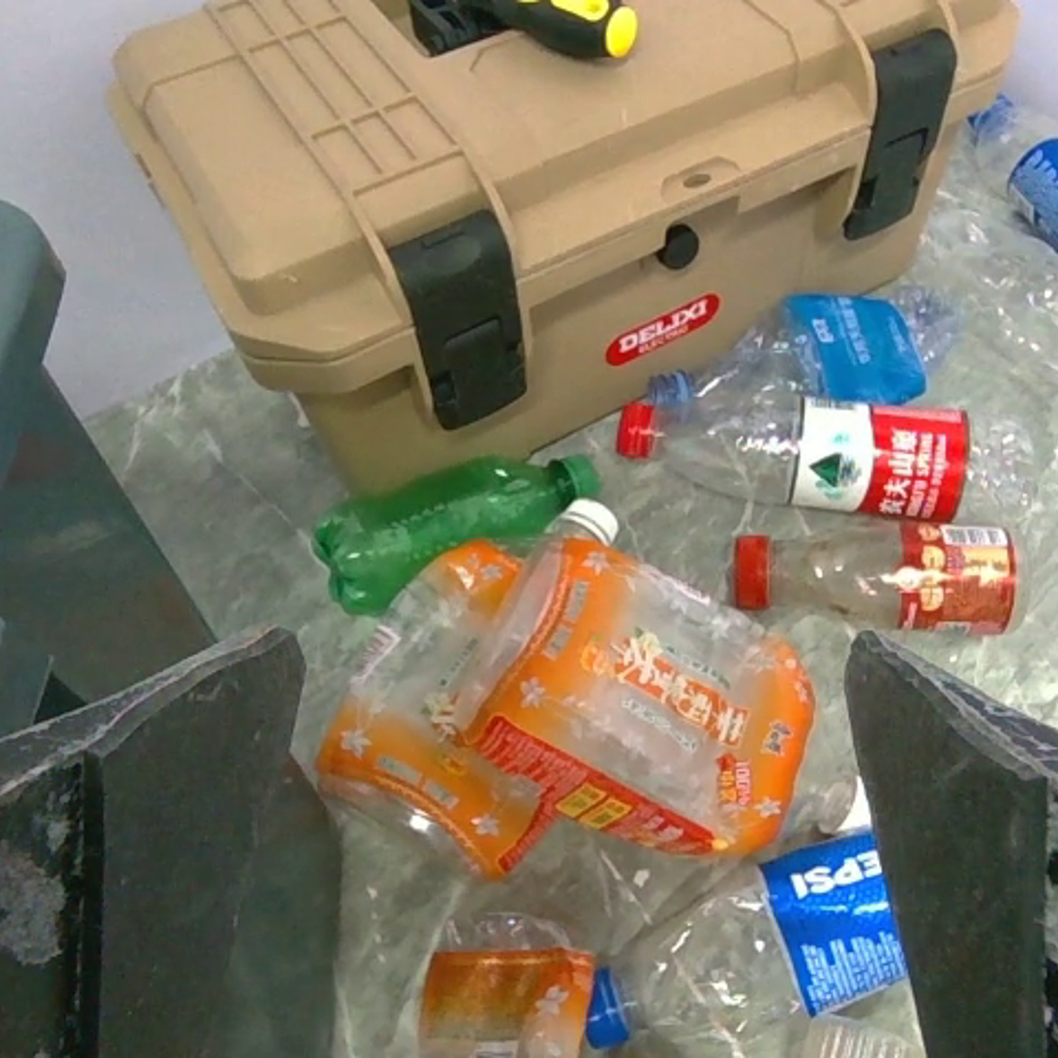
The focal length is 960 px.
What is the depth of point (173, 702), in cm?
10.7
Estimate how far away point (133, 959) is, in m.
0.098
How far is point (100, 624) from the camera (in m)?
0.218
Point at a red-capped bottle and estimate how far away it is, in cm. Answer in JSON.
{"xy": [911, 574], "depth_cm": 47.8}
